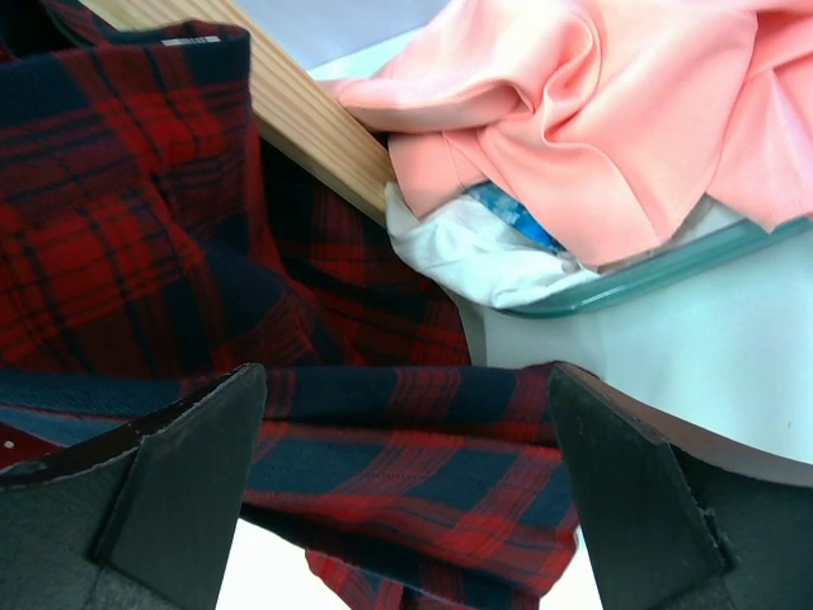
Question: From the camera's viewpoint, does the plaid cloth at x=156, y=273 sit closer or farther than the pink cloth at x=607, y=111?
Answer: Closer.

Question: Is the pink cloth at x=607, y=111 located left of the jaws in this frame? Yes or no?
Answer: No.

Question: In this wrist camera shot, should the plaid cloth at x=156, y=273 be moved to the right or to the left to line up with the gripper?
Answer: Right.

